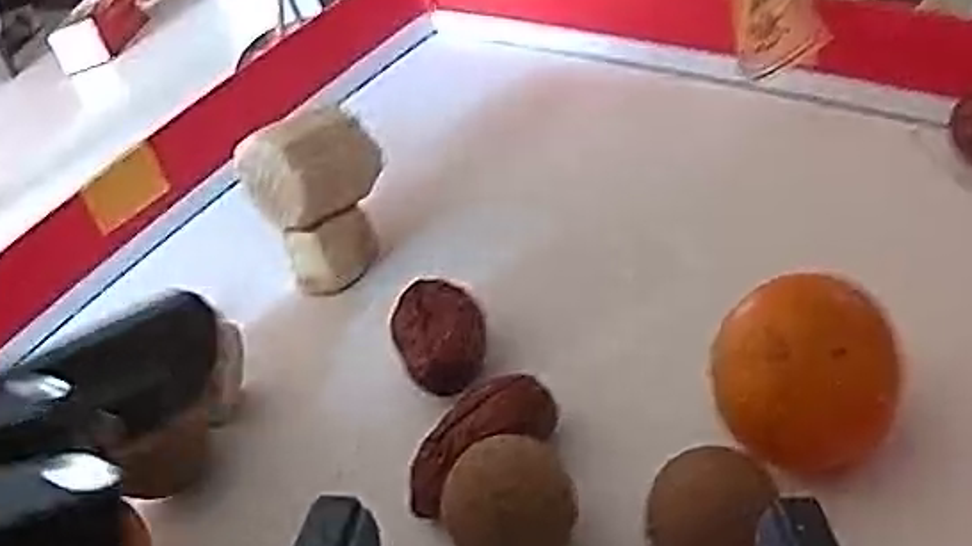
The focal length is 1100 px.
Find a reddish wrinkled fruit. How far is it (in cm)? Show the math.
Pixel: (483, 422)
Edges: (409, 488), (546, 386)
Apparent size = sqrt((546 - 409)^2 + (488 - 386)^2) = 171 px
Physical size: about 3.1 cm
Distance from the camera = focal length * physical size / apparent size = 1100 * 3.1 / 171 = 19.9 cm
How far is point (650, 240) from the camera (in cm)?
24.3
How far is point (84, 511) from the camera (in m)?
0.11
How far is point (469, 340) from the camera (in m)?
0.21
